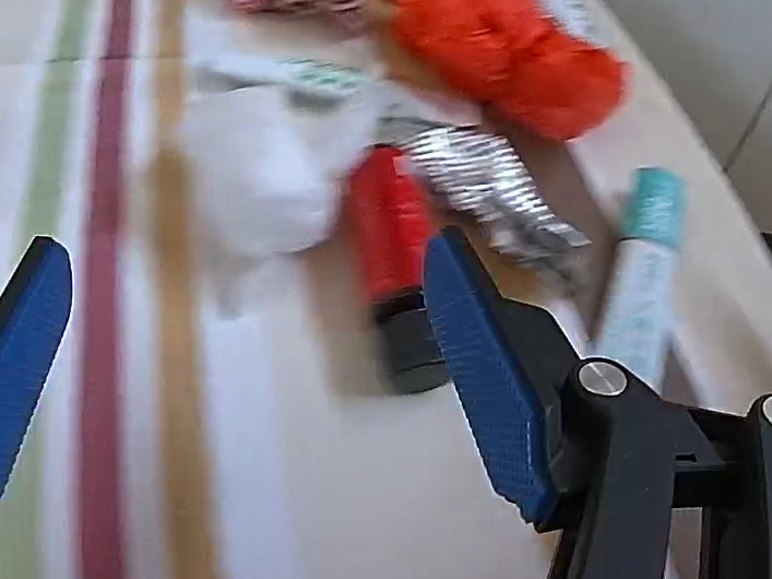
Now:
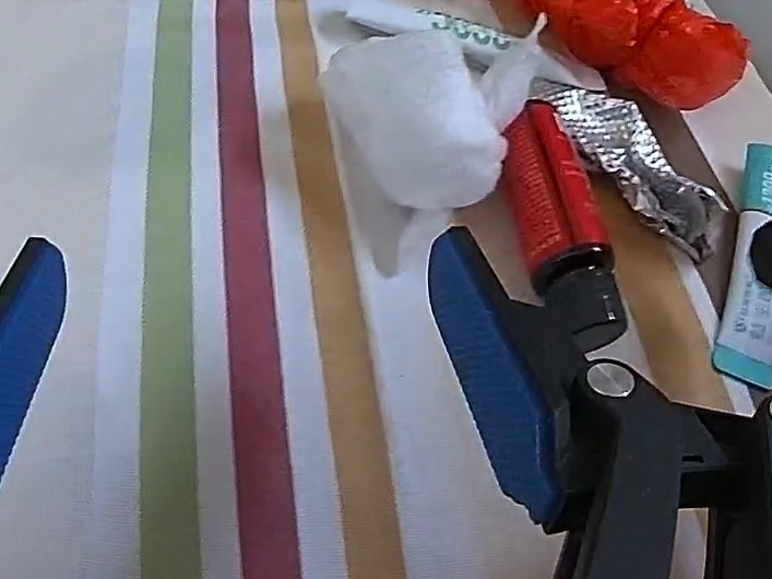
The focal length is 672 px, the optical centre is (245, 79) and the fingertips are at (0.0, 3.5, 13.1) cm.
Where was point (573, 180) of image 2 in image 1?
[407, 224]
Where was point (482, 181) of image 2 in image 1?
[307, 228]
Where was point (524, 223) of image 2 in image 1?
[364, 264]
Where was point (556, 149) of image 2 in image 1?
[394, 192]
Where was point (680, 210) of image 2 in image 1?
[547, 244]
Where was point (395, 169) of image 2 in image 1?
[228, 220]
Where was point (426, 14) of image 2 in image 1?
[290, 64]
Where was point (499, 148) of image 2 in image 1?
[327, 195]
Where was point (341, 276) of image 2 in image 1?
[186, 320]
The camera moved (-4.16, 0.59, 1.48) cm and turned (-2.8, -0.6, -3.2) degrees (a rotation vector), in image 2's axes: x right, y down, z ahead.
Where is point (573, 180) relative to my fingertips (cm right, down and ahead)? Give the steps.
In image 1: (407, 224)
Lens distortion: too large to triangulate
Depth ≈ 15.9 cm
Right of the camera ≈ 8.6 cm
Down from the camera ≈ 2.6 cm
From the fingertips = (right, down, depth) − fingertips = (8.6, 2.6, 15.9) − (0.0, 3.5, 13.1) = (8.6, -0.9, 2.8) cm
Between the fingers? no
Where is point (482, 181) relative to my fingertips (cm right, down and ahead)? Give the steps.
In image 1: (307, 228)
Lens distortion: small
Without the rotation = (307, 228) rotated by (2.8, 0.6, 3.2) degrees = (306, 197)
Disparity in x = 306 − 482 = -176 px
Pixels from centre = 306 − 245 = 61 px
Depth = (focal length × move right − pixels from centre × move ahead) ÷ disparity = (672 × (-4.16) − 61 × 1.48) ÷ (-176) = (-2795.52 − 90.28) ÷ (-176) = -2885.8 ÷ (-176) = 16.4 cm
Right of the camera ≈ 6.1 cm
Down from the camera ≈ 2.6 cm
From the fingertips = (right, down, depth) − fingertips = (6.1, 2.6, 16.4) − (0.0, 3.5, 13.1) = (6.1, -0.9, 3.3) cm
Between the fingers? no
